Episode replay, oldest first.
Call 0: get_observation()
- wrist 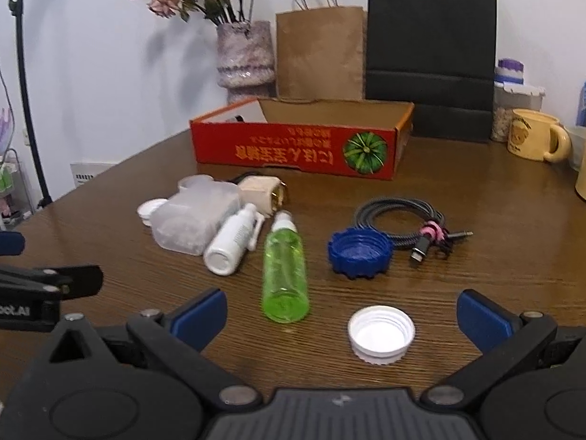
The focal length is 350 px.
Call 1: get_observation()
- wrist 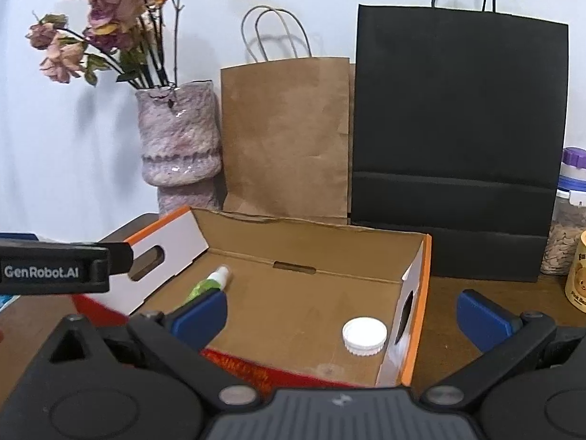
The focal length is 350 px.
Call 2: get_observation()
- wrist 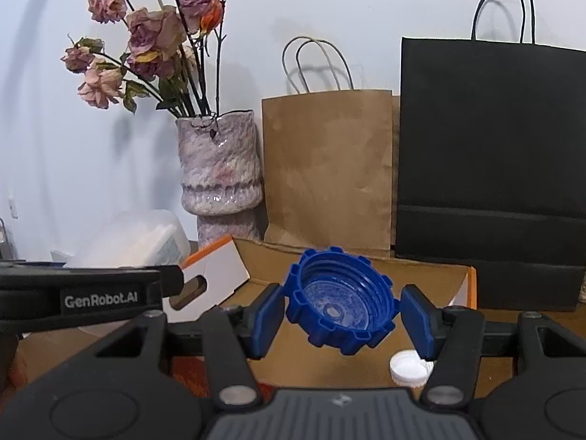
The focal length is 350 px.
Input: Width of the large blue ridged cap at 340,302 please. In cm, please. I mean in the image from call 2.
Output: 5 centimeters
